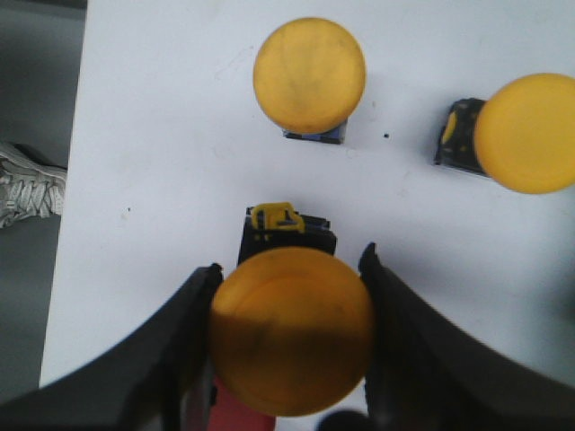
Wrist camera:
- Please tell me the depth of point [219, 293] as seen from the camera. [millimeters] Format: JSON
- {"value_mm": 107}
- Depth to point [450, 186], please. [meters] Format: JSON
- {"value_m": 0.217}
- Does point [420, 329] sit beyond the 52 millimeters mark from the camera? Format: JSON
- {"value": true}
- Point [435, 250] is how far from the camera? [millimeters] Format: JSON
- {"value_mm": 220}
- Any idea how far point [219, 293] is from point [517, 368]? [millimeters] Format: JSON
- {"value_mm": 64}
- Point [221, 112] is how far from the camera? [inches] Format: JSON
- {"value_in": 9.0}
